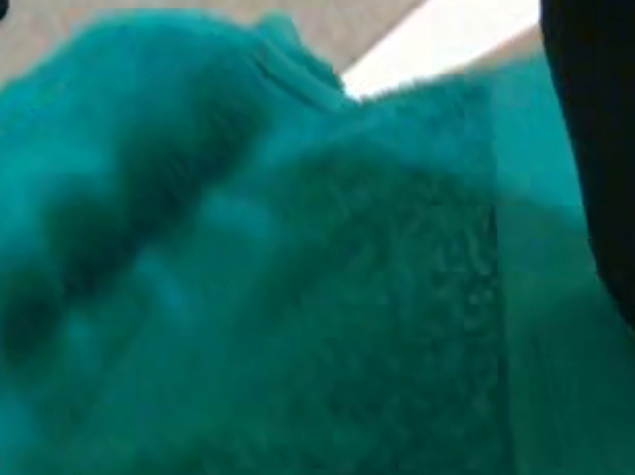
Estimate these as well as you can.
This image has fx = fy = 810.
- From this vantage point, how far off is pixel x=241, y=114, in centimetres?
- 22.0 centimetres
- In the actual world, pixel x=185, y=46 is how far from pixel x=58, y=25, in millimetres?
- 276 millimetres
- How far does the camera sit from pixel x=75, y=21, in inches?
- 18.1 inches
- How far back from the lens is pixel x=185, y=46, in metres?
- 0.217 metres
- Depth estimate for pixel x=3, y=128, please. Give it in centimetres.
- 22.4 centimetres
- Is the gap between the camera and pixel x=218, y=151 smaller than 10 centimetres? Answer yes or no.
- No
